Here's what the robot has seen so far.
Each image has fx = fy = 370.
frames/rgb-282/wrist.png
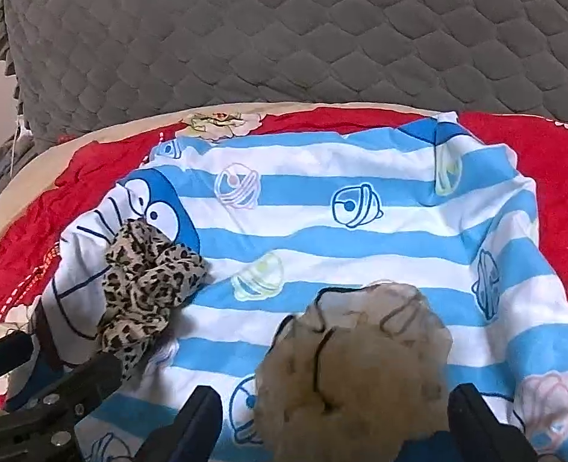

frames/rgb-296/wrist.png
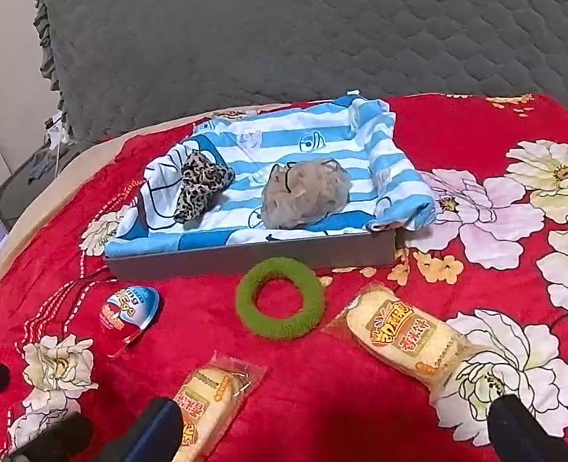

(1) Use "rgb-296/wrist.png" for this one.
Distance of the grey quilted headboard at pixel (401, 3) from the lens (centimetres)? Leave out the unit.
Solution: 55.7
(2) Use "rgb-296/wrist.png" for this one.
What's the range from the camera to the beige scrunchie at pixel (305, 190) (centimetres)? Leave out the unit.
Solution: 35.0
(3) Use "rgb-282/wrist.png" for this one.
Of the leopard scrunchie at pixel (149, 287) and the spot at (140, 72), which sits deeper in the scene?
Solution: spot at (140, 72)
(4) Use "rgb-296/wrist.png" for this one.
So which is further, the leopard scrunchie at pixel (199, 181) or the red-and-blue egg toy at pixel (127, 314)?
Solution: leopard scrunchie
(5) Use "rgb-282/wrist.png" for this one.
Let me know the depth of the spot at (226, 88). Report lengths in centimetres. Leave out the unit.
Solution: 49.0
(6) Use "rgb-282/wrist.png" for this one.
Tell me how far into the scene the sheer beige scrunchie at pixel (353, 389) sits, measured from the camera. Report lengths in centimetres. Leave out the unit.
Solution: 12.6
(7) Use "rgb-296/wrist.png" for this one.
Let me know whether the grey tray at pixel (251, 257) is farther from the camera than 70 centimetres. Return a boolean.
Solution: False
